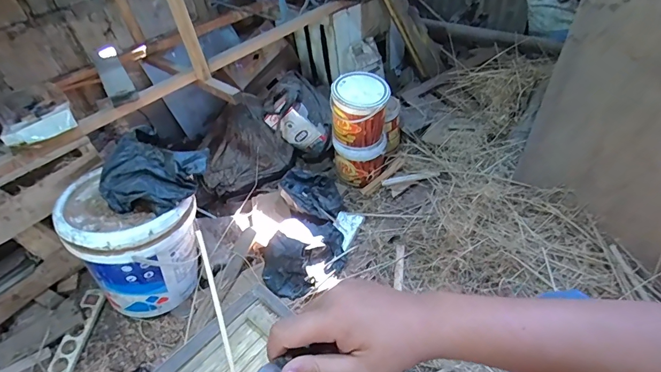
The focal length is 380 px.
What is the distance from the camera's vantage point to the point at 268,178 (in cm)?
138.7

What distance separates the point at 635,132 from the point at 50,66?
184.4 centimetres

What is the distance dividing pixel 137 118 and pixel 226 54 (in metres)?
0.435

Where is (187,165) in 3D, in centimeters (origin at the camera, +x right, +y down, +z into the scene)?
(-33.7, -4.9, 89.0)

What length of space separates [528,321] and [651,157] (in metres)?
0.935

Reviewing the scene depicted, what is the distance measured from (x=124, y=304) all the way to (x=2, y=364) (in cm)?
30.5

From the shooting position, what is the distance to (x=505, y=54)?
160.4 cm

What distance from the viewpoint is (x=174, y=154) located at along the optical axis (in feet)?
2.870

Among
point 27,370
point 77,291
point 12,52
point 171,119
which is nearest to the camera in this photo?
point 27,370

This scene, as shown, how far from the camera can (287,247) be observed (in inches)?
41.16

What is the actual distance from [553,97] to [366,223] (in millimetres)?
649

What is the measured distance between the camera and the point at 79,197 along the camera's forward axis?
913 mm

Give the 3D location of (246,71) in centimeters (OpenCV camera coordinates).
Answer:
(-36.2, -49.3, 161.7)

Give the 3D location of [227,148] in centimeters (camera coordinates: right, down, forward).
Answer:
(-39.2, -14.1, 143.3)

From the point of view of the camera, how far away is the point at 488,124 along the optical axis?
1.400m

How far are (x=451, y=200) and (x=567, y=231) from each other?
0.321 m

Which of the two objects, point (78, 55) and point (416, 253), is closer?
point (416, 253)

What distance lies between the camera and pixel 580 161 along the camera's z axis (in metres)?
1.060

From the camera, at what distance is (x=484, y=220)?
110.1 centimetres

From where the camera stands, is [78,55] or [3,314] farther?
[78,55]

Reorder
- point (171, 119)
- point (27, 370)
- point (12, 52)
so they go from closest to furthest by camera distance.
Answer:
point (27, 370) < point (12, 52) < point (171, 119)

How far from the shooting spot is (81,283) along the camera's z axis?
1.094 metres
